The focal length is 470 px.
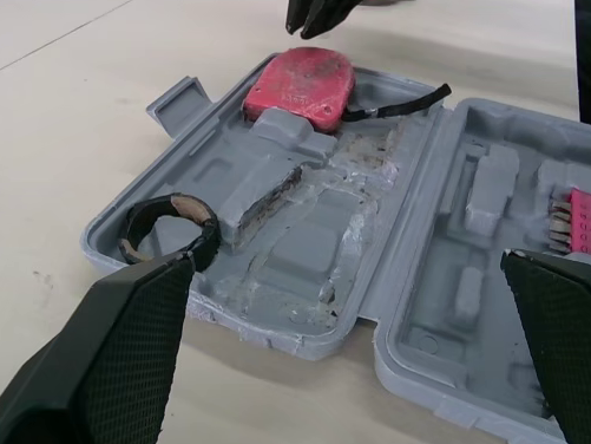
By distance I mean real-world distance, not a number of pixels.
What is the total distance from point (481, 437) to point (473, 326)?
0.04 meters

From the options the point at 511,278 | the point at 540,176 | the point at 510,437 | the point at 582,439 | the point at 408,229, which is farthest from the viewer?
the point at 540,176

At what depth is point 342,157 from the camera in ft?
0.85

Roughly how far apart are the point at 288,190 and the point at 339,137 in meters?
0.06

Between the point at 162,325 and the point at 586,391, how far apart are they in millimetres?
71

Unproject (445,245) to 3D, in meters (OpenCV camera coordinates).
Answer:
(0.067, 0.010, 0.209)

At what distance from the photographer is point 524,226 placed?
21.9 cm

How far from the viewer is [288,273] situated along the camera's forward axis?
0.666ft

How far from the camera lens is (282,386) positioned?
17.5 centimetres

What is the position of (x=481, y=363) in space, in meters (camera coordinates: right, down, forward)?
(0.069, 0.052, 0.169)

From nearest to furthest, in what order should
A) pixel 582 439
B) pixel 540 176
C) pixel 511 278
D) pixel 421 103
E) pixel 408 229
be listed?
pixel 582 439 → pixel 511 278 → pixel 408 229 → pixel 540 176 → pixel 421 103

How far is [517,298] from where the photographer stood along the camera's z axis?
0.305ft

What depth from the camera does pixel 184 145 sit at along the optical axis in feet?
0.82

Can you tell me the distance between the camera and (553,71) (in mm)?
354

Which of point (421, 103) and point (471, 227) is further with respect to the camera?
point (421, 103)

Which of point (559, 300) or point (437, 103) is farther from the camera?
point (437, 103)

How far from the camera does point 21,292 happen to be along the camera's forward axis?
209mm

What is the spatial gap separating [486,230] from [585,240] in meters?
0.04

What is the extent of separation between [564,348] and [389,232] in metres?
0.13

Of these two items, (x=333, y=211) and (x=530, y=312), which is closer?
(x=530, y=312)

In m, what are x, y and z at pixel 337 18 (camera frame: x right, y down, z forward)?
(0.025, -0.121, 0.278)

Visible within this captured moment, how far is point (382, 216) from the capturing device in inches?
8.67

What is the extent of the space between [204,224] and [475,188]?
132 mm
